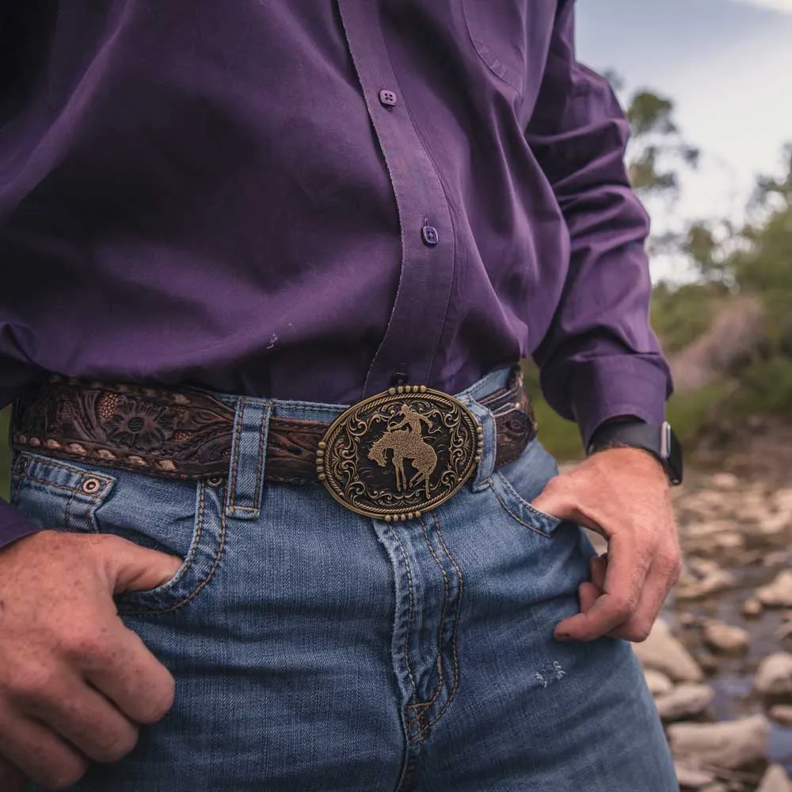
Query: What's the actual width across the jean belt loop @ (x=248, y=458)?
Result: Around 1.9 cm
Query: how long is the jean belt loop @ (x=248, y=458)
Result: Around 6.8 cm
Query: How wide does the oval belt buckle @ (x=400, y=453) measure?
Result: Around 10.0 cm
Query: What depth does the camera see the oval belt buckle @ (x=400, y=453) at?
Result: Around 72.2 cm
Query: Which is the far one, the wristwatch or the jean belt loop @ (x=248, y=458)?
Result: The wristwatch
